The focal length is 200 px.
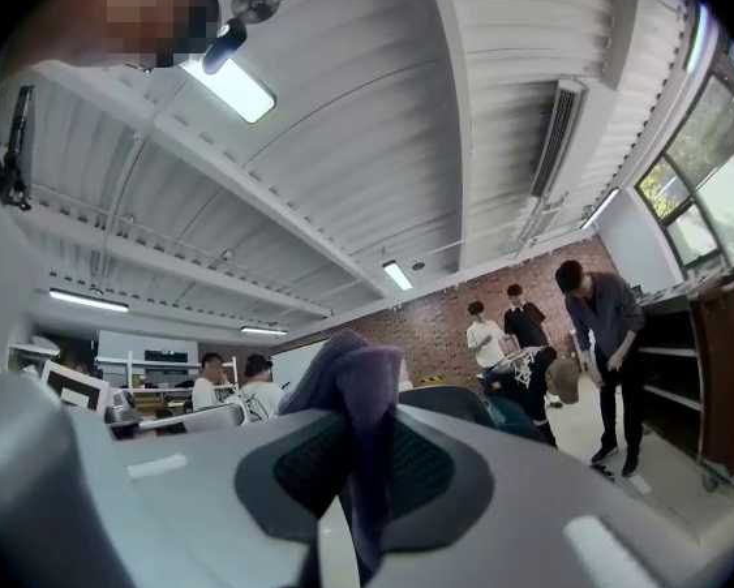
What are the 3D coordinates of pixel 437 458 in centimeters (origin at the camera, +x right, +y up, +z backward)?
(2.5, -5.9, -5.6)

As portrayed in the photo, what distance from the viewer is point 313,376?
0.311 feet

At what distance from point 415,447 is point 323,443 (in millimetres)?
40

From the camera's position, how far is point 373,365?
9.3cm

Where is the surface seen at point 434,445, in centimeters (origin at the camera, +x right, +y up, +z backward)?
(2.5, -5.5, -5.9)

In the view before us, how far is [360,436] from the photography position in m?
0.088

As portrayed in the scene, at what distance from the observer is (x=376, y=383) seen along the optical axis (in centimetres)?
9.2

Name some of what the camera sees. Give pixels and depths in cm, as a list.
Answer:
- cloth (353, 380): 9.1 cm

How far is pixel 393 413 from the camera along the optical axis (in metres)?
0.088

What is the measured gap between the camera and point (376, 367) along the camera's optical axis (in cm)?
9.3

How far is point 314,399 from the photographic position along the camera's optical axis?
0.306 ft

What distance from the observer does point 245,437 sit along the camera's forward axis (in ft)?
0.184
